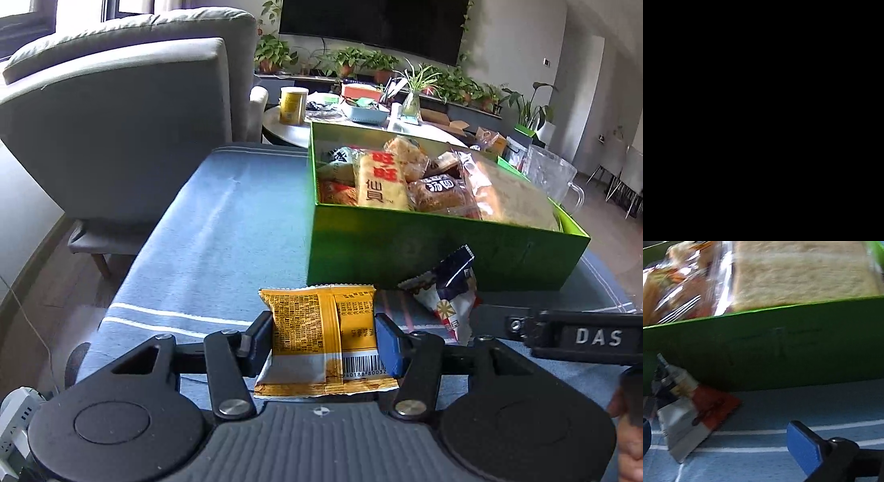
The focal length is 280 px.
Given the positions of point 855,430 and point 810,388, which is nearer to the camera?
point 855,430

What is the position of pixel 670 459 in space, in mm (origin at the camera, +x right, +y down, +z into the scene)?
(-62, 68, 172)

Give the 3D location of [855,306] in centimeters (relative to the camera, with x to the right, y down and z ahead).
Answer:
(5.4, -3.1, 15.0)

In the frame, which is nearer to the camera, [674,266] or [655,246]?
[674,266]

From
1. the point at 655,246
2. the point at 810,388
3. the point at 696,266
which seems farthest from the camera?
the point at 655,246

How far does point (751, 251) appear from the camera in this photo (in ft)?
0.634

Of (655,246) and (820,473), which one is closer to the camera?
(820,473)

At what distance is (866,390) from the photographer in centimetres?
18.5

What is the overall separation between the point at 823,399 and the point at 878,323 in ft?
0.211

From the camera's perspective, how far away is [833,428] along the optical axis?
17.0 cm

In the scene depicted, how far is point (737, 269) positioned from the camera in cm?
18.8

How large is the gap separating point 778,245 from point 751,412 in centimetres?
12.4

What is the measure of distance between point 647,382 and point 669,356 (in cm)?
4.1

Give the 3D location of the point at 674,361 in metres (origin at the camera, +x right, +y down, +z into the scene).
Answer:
(-0.062, 0.000, 0.187)

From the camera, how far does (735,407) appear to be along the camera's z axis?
0.632ft

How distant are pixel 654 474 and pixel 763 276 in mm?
154

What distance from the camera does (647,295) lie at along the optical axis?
0.693ft

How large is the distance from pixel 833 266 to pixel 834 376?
7.6 cm

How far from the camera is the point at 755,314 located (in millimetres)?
158

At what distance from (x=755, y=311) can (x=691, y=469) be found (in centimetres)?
10.7

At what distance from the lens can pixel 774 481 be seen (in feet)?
0.494

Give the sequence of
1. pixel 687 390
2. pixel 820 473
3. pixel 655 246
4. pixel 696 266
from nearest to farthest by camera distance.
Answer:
1. pixel 820 473
2. pixel 687 390
3. pixel 696 266
4. pixel 655 246

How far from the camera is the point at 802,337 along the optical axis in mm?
168
